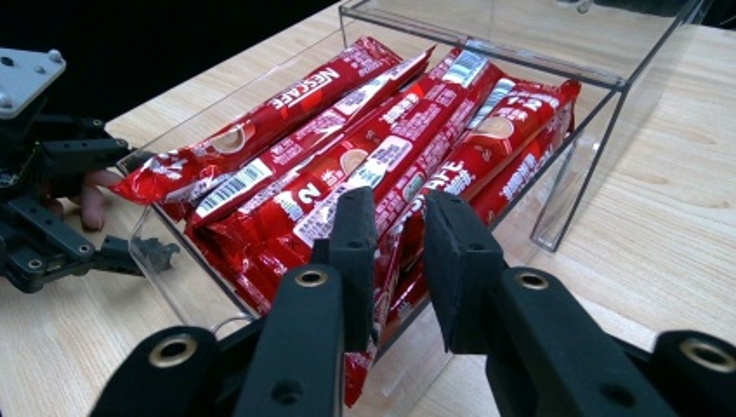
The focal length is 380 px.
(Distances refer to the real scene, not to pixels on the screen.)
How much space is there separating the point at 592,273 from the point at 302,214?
17.3 centimetres

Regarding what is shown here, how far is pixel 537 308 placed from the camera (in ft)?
0.198

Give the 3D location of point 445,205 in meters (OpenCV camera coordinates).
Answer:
(0.018, -0.001, 0.088)

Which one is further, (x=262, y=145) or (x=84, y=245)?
(x=84, y=245)

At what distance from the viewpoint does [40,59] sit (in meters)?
0.194

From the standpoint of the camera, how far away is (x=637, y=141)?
0.889 ft

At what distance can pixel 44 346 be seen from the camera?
0.713 feet

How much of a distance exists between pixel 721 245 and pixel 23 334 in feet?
1.339

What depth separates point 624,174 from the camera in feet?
0.828

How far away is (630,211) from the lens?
232 mm

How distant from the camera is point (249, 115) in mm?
163

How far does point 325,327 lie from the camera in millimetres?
57

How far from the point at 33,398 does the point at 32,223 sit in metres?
0.093

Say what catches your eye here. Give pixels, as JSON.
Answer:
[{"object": "sachet", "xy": [393, 242]}]

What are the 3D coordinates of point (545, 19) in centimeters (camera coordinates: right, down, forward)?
(15.1, -15.9, 31.7)

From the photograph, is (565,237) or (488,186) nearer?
(488,186)

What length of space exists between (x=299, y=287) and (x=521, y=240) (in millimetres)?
129

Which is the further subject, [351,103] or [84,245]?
[84,245]
